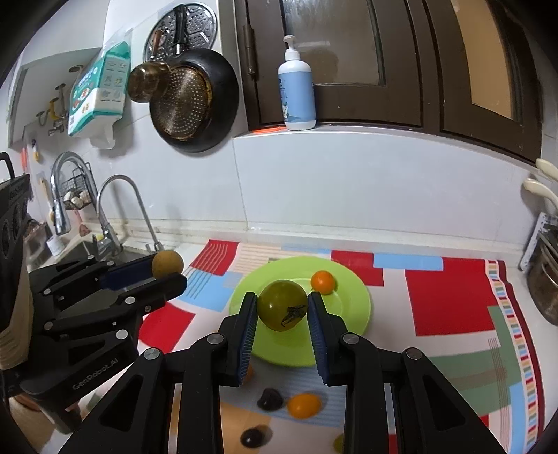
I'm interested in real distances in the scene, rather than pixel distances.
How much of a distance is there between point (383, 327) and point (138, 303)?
0.308 metres

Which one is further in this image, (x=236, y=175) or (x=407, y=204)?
(x=236, y=175)

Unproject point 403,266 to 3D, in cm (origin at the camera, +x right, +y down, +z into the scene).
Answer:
(23.6, 5.1, 37.0)

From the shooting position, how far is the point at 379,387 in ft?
0.162

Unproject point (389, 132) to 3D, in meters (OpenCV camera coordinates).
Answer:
(0.185, -0.185, 0.304)

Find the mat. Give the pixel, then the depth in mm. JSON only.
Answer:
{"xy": [450, 304], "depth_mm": 277}

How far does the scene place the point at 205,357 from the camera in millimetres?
65

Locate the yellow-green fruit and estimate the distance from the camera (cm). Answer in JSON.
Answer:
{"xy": [281, 309], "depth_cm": 10.8}

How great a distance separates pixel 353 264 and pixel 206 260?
0.306 meters

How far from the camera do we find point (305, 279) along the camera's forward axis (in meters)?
0.373

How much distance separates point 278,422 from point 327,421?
0.055 metres

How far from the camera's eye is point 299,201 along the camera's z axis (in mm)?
410

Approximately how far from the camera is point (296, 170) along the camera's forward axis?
377 mm

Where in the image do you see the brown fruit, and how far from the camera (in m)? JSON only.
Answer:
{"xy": [167, 263], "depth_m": 0.147}

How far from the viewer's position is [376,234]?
1.298 ft

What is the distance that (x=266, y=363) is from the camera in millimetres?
253

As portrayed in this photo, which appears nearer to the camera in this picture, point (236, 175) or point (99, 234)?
point (236, 175)

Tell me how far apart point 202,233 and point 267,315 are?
44.9 cm

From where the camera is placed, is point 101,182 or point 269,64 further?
point 101,182

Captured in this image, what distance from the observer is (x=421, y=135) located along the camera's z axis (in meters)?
0.297
